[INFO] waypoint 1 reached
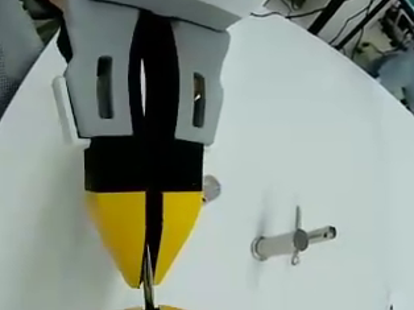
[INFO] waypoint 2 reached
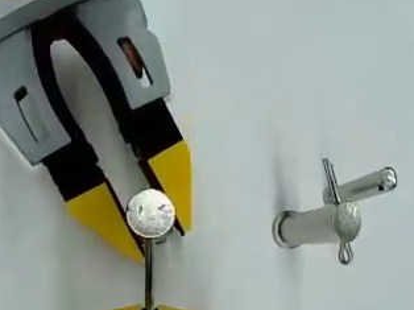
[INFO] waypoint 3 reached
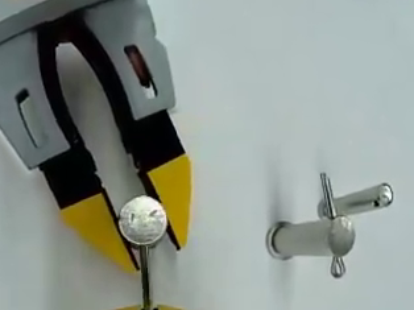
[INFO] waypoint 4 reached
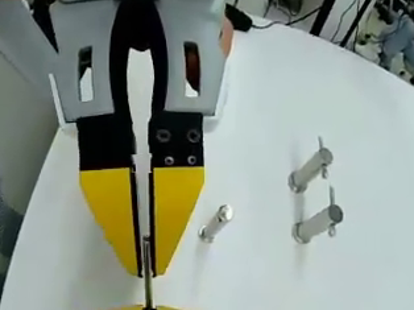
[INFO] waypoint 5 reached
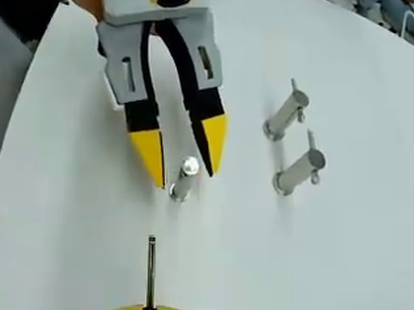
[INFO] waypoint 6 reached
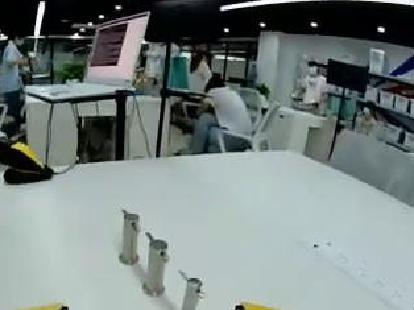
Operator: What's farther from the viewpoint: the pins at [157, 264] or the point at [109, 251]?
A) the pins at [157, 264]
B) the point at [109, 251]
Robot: B
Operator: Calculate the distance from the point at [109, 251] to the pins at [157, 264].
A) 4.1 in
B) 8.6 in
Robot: A
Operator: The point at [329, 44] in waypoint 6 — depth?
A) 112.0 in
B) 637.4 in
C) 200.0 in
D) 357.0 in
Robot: C
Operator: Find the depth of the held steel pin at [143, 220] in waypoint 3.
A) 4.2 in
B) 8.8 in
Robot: A
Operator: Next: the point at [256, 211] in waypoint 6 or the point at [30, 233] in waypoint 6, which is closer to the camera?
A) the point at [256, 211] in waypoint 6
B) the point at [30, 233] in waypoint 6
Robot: B
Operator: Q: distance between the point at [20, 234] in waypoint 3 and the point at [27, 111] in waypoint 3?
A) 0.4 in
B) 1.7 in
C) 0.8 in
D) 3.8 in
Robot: D
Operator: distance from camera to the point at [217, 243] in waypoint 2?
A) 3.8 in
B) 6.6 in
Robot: B
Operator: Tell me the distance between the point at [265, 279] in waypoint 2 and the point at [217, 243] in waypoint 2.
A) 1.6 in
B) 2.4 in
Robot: A
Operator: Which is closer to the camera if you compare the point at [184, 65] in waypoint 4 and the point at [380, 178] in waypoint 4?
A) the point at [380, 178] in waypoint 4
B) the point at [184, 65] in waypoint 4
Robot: B
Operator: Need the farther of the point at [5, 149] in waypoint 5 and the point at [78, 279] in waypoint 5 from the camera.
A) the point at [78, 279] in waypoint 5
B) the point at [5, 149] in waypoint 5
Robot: B
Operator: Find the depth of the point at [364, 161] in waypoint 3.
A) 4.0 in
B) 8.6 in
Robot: B
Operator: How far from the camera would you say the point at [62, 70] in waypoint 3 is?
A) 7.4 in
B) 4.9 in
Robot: A
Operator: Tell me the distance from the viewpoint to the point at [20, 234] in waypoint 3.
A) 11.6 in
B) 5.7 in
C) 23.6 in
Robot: B
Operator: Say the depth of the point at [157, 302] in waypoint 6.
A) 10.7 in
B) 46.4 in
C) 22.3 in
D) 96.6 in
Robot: A
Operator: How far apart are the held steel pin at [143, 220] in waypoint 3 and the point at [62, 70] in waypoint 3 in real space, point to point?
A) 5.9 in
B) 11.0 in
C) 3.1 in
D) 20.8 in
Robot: A
